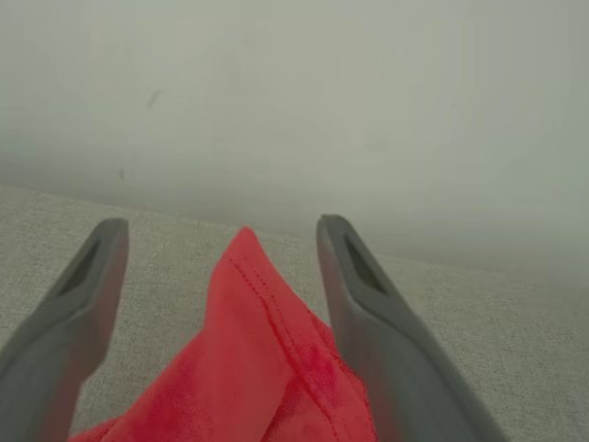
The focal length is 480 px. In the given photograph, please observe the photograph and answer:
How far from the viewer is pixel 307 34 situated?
32.3 cm

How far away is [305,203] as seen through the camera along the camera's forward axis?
1.418 ft

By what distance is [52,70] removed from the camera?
1.134ft

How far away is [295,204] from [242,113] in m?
0.104

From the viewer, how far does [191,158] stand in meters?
0.401

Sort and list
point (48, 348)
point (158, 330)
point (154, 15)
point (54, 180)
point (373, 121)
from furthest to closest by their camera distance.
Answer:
point (54, 180)
point (373, 121)
point (154, 15)
point (158, 330)
point (48, 348)

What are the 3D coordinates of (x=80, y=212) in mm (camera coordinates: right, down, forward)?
(-127, -5, 269)

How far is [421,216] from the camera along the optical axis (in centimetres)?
43.9

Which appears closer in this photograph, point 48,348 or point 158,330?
point 48,348

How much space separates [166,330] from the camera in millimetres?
220

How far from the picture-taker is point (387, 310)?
0.084m

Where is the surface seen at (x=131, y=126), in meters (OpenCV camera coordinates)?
(-0.135, -0.078, 0.381)

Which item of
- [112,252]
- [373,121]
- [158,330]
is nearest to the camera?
[112,252]

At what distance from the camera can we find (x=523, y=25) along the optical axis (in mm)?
317

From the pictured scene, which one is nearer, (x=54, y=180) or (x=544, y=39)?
(x=544, y=39)

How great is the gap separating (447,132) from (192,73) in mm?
197

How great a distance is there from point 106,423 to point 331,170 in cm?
27.7

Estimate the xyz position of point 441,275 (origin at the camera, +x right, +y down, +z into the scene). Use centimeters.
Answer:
(8.6, 3.2, 29.4)

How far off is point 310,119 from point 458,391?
0.318 metres

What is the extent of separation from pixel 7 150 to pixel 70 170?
58 mm

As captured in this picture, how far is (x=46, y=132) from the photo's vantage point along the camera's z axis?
38.6 cm

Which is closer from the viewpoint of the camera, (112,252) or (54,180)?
(112,252)

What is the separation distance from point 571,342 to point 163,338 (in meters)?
0.220
